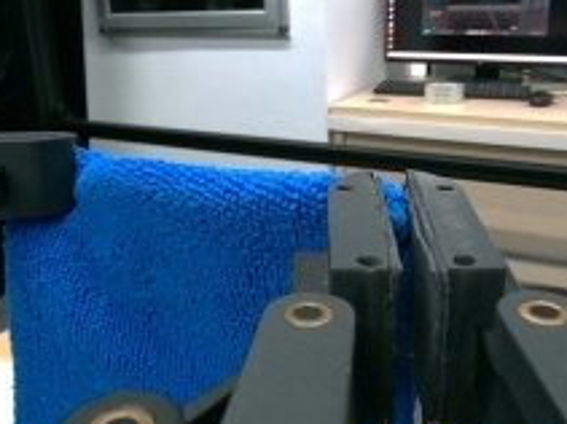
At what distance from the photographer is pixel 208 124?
5.647 feet

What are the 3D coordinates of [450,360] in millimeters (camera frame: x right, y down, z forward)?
(23, 20, 79)

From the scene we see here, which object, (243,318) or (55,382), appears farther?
(55,382)

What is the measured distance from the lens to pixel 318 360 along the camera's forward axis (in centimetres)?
6.3

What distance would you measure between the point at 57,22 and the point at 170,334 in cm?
160.9

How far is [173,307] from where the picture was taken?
174 mm

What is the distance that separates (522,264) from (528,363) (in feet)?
4.879

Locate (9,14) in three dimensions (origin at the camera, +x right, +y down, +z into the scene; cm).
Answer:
(-68.9, -50.2, 151.7)

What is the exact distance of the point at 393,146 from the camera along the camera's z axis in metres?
1.444

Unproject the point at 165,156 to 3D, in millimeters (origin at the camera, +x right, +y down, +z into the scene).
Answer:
(-368, -177, 1885)

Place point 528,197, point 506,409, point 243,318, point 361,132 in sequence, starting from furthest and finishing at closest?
point 361,132, point 528,197, point 243,318, point 506,409

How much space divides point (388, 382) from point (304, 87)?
4.887ft

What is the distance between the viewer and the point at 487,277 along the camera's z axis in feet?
0.250

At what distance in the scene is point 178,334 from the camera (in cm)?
17.5

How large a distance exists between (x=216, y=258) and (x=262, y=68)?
1468 millimetres

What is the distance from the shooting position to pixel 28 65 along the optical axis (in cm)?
155.1

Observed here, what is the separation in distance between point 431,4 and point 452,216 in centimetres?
179.0

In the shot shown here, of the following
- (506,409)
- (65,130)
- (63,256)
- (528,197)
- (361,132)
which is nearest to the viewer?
(506,409)

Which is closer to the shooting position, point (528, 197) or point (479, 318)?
point (479, 318)

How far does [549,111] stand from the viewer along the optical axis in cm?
133.9

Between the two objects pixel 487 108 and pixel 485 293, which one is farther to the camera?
pixel 487 108

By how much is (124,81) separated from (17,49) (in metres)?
0.343

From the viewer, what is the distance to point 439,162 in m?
1.094
